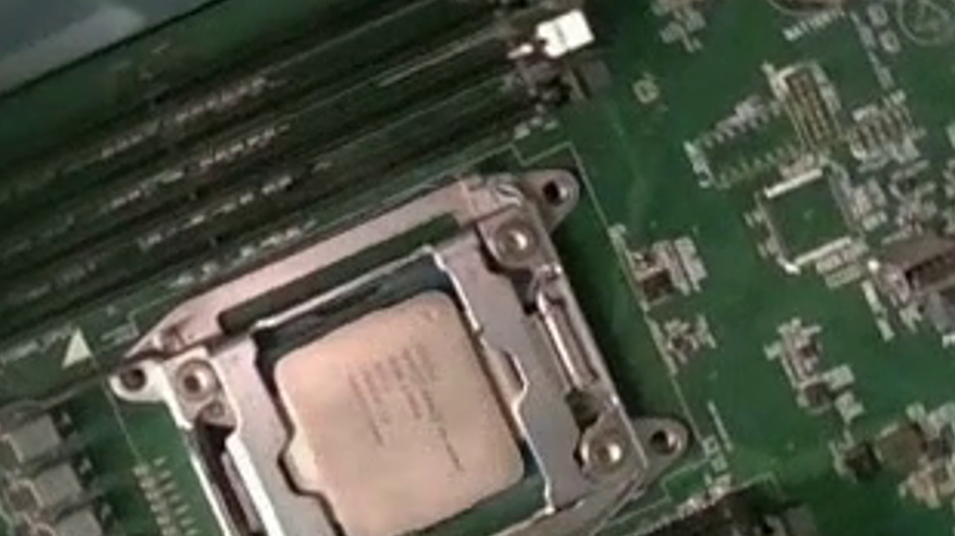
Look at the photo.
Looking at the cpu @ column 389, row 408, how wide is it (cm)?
4.4 cm.
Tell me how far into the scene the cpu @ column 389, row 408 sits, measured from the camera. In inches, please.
9.5 in.
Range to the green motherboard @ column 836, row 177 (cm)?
25.0 cm.
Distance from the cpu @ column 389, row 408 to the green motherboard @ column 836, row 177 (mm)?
102 mm.
